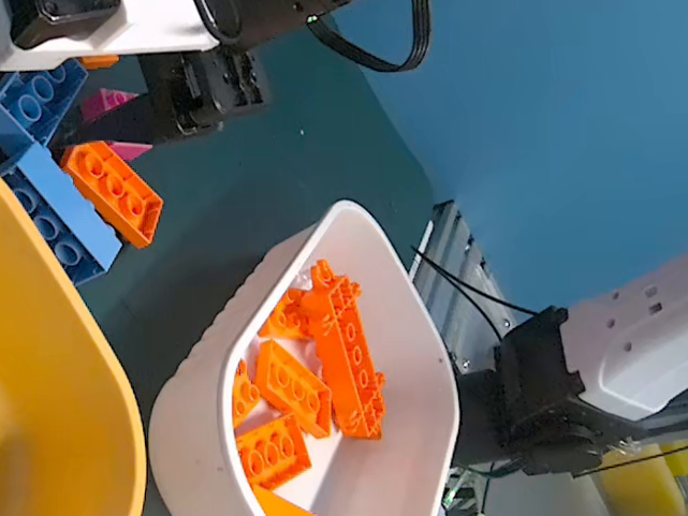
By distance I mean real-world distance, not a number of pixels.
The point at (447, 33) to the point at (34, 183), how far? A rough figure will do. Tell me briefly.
Somewhere around 556 mm.
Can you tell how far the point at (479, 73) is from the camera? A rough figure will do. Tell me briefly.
Somewhere near 787 mm.
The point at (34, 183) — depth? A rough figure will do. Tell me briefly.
I'd estimate 297 mm.
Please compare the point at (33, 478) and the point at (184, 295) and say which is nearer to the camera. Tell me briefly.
It looks like the point at (33, 478) is nearer.
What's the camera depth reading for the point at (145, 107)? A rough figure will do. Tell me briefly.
Looks like 296 mm.
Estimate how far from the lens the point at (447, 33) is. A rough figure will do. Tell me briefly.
The depth is 769 mm.
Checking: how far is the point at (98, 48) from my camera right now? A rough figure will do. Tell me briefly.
234 mm, roughly.
